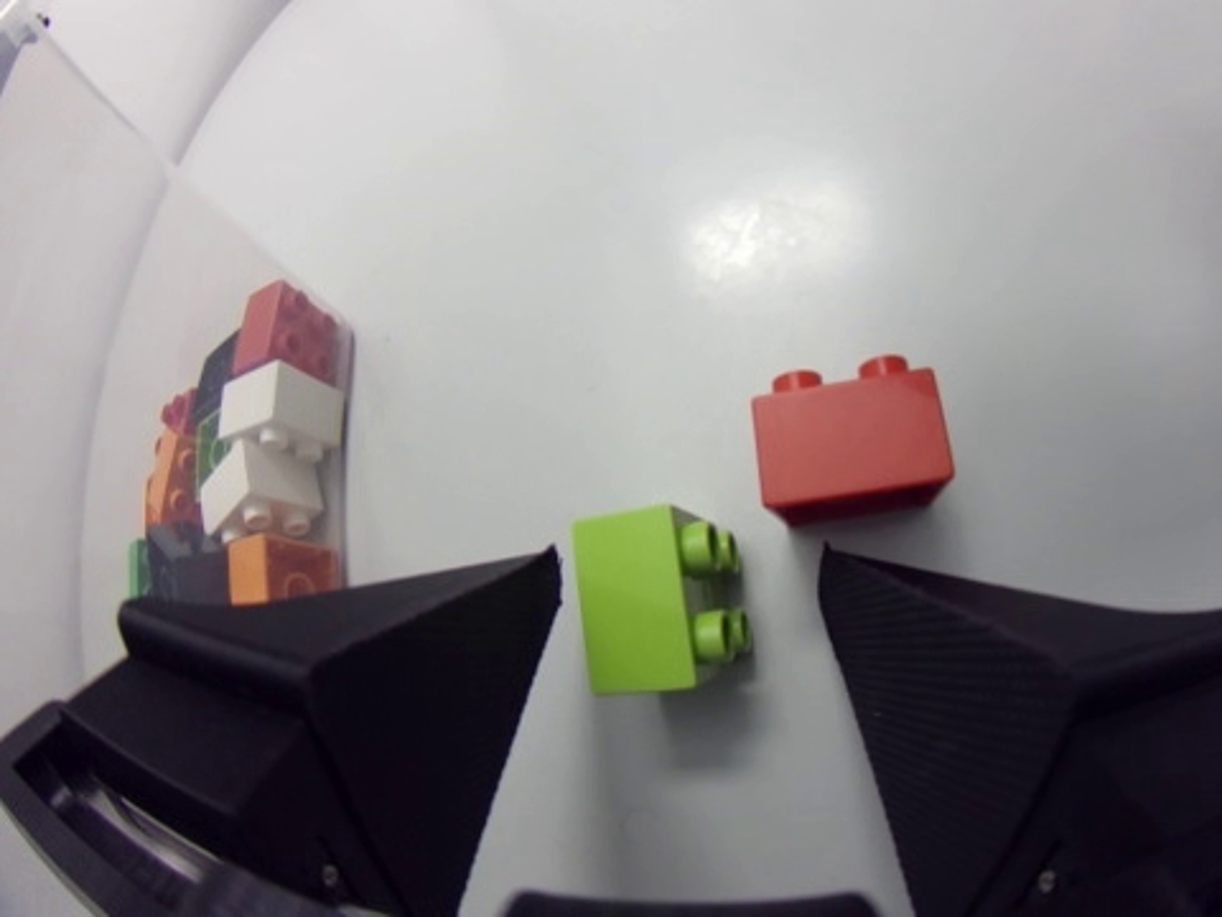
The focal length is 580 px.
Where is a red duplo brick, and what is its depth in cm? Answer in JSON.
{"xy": [854, 447], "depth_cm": 8.8}
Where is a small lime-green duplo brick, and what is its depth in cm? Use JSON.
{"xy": [653, 599], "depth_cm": 9.1}
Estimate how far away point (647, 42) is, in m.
0.177
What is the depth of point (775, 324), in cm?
13.1
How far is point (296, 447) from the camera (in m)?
0.132
